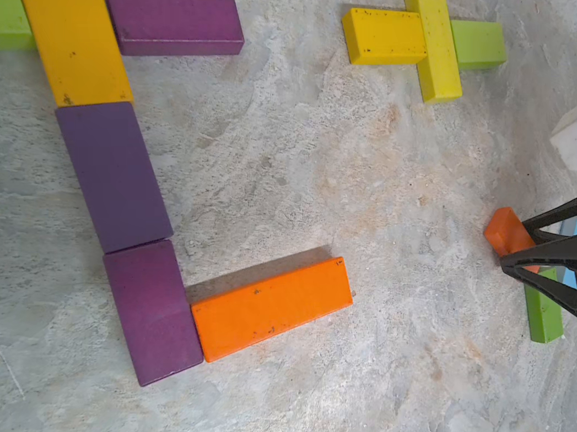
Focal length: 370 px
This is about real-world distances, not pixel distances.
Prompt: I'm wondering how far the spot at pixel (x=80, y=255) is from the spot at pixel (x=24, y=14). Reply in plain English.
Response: ~9.4 centimetres

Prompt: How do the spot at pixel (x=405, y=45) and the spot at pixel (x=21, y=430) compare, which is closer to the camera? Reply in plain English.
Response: Going with the spot at pixel (x=21, y=430).

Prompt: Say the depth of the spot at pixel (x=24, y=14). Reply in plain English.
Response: Depth: 18.0 centimetres.

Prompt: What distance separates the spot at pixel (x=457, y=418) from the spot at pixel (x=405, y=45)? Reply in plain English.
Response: ~25.8 centimetres

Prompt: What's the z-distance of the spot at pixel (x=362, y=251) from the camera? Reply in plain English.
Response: Estimated at 23.7 centimetres.

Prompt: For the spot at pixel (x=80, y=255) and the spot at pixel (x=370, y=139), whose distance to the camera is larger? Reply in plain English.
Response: The spot at pixel (x=370, y=139) sits farther back.

